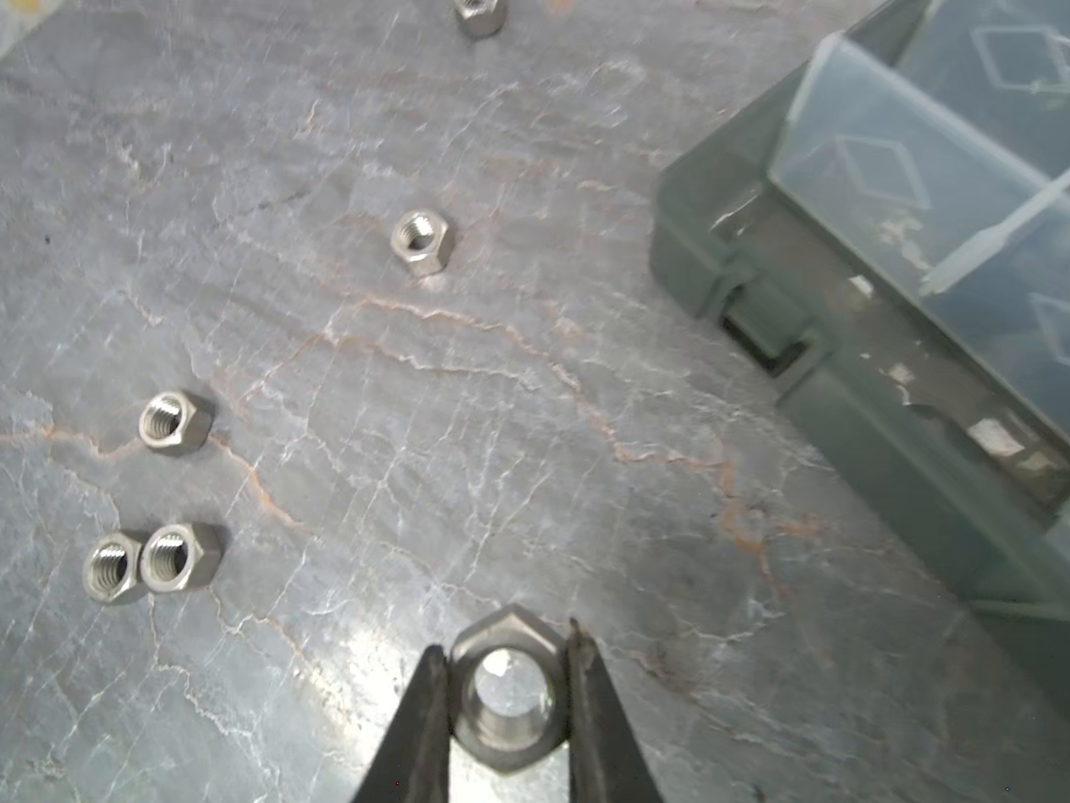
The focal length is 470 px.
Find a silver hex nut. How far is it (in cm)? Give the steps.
Position in the image: (111, 576)
Edges: (108, 534), (117, 604)
Size in the image = √((117 - 108)² + (604 - 534)²) = 71 px
Physical size ≈ 2.5 cm
Distance = focal length × physical size / size in the image = 470 × 2.5 / 71 = 16.5 cm
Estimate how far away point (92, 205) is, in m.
0.255
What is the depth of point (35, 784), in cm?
17.4
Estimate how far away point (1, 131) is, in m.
0.285
